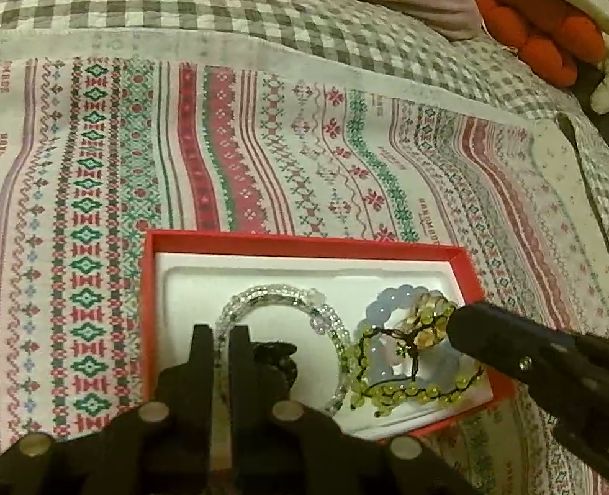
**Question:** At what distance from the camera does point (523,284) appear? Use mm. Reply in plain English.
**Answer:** 310 millimetres from the camera.

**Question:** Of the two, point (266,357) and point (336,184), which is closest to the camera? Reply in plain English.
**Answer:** The closer one is point (266,357).

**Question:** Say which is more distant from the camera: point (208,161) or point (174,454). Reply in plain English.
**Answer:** Probably point (208,161).

